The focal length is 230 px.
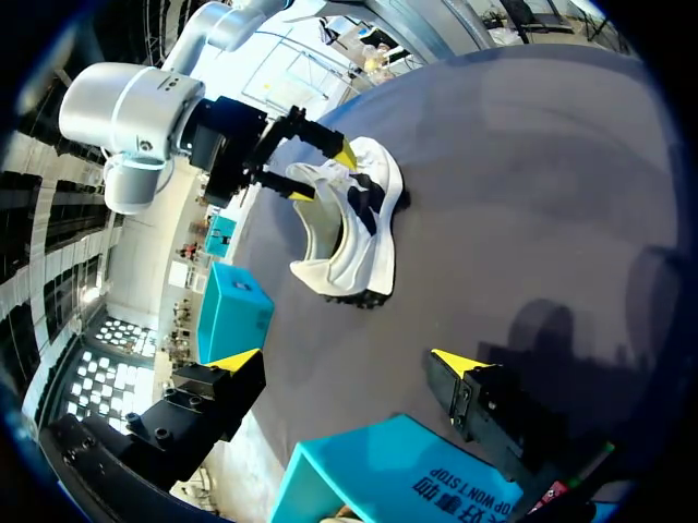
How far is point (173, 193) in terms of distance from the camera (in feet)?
18.079

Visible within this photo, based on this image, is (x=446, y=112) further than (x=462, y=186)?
Yes

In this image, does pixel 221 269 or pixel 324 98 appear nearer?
pixel 221 269

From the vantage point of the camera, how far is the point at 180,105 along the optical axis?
0.412ft

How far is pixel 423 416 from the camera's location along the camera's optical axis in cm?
20.7

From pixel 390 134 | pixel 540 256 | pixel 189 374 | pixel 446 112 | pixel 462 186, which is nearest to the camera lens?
pixel 189 374

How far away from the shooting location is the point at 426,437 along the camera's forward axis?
0.179 meters

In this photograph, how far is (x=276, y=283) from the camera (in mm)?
573

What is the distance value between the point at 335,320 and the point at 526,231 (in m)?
0.296

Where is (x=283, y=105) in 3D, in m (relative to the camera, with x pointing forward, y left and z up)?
(3.389, 1.182, 2.999)

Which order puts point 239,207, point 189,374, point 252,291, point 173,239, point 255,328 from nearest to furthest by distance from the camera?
point 189,374 → point 255,328 → point 252,291 → point 239,207 → point 173,239

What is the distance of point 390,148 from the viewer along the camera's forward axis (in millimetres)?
374

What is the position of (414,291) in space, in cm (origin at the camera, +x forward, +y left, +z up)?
(26.9, -8.2, -3.0)

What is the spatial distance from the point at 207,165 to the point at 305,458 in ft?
0.951

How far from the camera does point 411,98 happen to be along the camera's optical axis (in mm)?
368

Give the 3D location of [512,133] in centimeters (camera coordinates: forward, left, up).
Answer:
(20.2, -21.2, 17.2)

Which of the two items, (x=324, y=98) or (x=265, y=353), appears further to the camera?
(x=324, y=98)

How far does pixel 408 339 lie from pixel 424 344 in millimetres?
24

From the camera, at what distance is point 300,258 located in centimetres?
50.5

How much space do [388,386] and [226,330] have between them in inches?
15.96

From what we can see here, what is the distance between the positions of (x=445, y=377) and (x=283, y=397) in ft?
1.447

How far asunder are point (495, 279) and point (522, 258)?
0.120ft

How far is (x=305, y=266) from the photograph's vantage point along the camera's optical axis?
0.268 meters
